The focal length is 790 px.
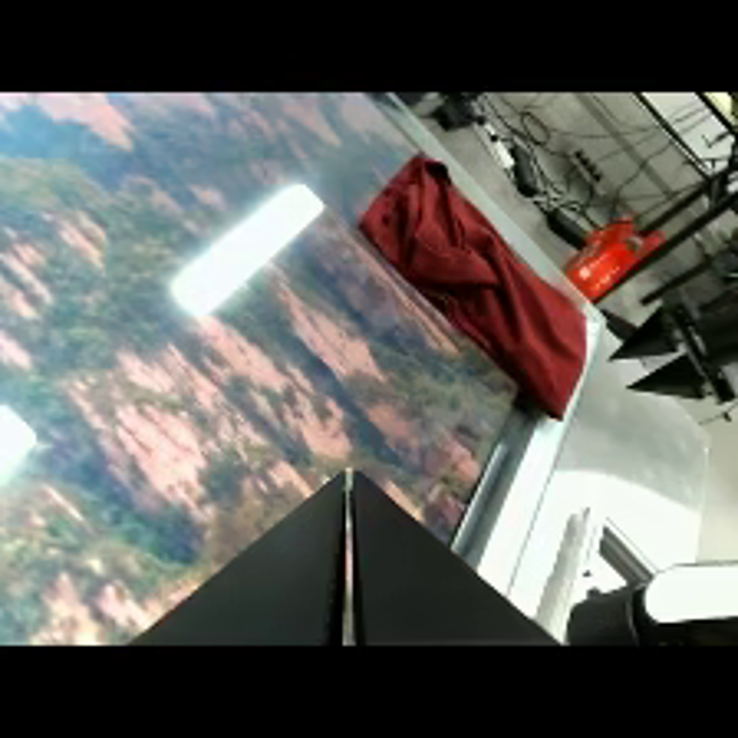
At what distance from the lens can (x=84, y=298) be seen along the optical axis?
2.064ft

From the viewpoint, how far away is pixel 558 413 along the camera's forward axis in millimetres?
926

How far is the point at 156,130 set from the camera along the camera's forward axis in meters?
0.777

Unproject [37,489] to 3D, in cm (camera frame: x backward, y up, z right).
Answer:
(-53.2, -7.2, -20.6)

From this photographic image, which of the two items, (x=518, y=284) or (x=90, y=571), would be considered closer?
(x=90, y=571)

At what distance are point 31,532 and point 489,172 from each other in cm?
267.0

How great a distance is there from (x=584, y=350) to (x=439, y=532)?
364mm

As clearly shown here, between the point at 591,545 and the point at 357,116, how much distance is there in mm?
604

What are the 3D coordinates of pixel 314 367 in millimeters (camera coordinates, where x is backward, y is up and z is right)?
(-752, 14, -28)

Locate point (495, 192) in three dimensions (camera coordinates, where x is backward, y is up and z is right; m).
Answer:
(-2.885, 0.689, 0.553)

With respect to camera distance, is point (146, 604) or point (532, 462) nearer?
point (146, 604)

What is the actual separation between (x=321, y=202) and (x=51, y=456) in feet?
1.502

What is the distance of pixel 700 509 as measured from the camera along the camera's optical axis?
3.509 feet

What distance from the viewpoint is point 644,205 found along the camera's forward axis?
11.866 ft

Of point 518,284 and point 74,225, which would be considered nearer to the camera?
point 74,225

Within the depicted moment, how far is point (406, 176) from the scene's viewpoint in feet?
3.308

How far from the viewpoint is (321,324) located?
30.95 inches

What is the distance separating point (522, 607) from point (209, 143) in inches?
22.11

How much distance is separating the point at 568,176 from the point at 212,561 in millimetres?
3090

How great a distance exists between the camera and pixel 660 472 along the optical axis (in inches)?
41.28

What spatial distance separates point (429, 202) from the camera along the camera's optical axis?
39.02 inches
